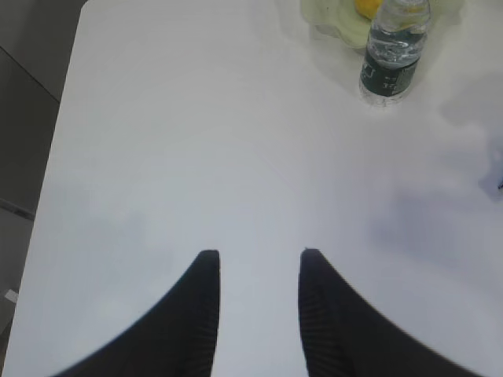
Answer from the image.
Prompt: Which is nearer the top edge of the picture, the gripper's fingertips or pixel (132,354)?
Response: The gripper's fingertips.

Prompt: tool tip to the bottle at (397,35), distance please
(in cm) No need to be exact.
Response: ~35 cm.

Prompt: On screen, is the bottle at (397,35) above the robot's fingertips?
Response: Yes.

